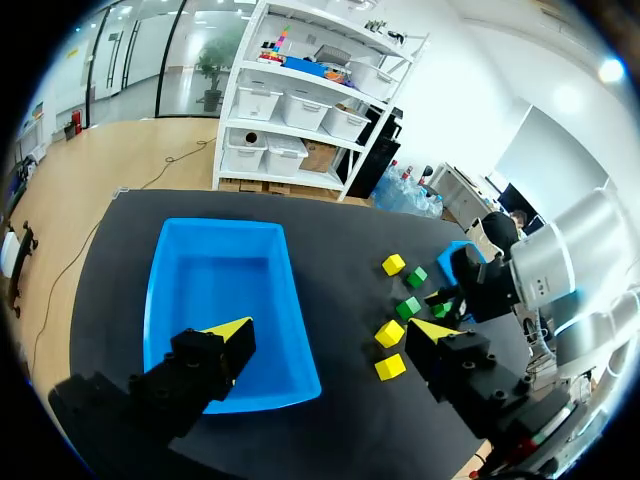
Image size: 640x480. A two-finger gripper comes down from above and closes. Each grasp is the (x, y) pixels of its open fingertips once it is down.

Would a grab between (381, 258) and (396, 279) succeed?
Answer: Yes

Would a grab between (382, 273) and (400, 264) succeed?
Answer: Yes

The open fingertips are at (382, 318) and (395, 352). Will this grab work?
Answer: Yes

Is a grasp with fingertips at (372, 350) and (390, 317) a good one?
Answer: Yes

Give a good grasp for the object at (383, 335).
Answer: [[375, 325], [396, 346]]

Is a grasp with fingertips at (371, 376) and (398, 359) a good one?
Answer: Yes

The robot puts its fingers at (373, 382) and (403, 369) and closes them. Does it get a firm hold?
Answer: Yes

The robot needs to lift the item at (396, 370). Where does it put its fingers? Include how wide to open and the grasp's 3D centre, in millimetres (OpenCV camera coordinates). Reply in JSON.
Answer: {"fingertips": [[385, 386], [386, 351]], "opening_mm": 58, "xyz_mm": [85, 187, 271]}

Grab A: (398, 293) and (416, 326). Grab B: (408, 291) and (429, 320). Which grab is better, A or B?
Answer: A

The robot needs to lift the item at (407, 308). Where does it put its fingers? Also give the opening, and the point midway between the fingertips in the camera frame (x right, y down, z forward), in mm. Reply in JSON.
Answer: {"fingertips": [[398, 300], [412, 321]], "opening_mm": 50, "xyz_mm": [142, 124, 364]}

